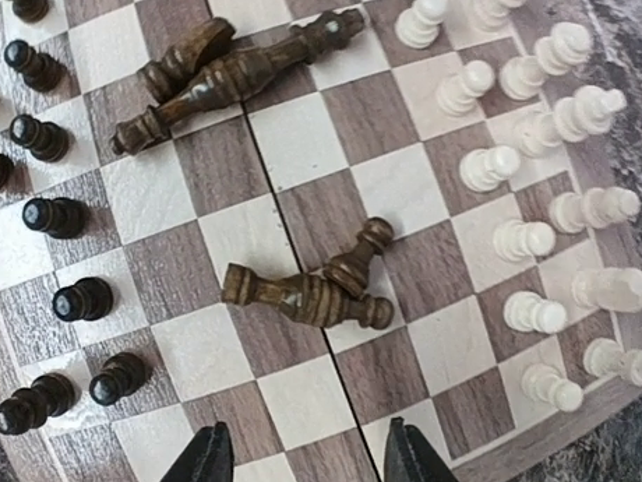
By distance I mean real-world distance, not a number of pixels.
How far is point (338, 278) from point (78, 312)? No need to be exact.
8 centimeters
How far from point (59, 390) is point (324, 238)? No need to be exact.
11 centimeters
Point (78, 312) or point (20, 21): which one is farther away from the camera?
point (20, 21)
